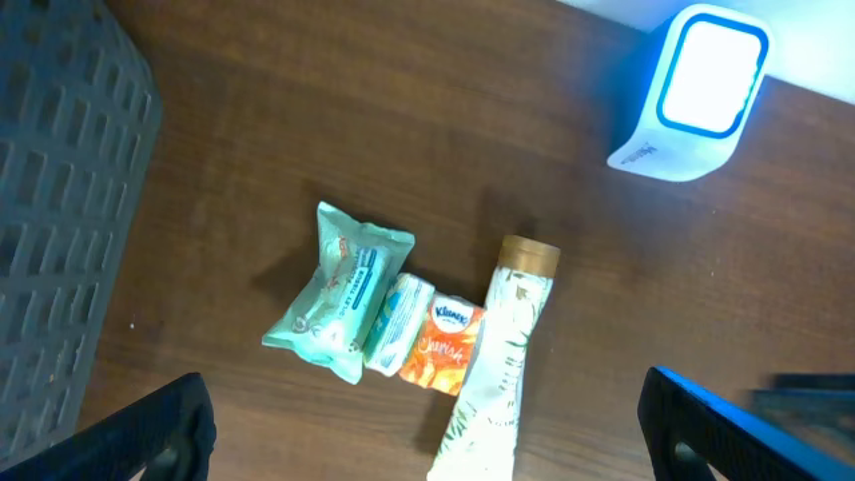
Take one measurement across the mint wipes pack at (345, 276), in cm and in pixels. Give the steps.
Real size ~ 11.7 cm
Opposite edges: (310, 361), (368, 223)
Apparent size = sqrt((368 - 310)**2 + (361 - 223)**2) = 150 px
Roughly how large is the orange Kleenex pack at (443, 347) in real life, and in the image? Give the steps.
Real size ~ 7.4 cm
Opposite edges: (427, 387), (462, 300)
Apparent size = sqrt((462 - 427)**2 + (387 - 300)**2) = 94 px
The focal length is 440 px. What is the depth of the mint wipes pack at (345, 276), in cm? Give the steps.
Distance = focal length * real size / apparent size = 440 * 11.7 / 150 = 34.3 cm
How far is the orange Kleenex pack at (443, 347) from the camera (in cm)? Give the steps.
Distance = focal length * real size / apparent size = 440 * 7.4 / 94 = 34.6 cm
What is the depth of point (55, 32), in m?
0.213
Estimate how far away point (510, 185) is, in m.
0.394
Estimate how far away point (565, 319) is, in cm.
39.3
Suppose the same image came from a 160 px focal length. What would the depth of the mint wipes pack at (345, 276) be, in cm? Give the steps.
Distance = focal length * real size / apparent size = 160 * 11.7 / 150 = 12.5 cm
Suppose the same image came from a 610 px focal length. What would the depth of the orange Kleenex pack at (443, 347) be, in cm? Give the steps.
Distance = focal length * real size / apparent size = 610 * 7.4 / 94 = 48.0 cm
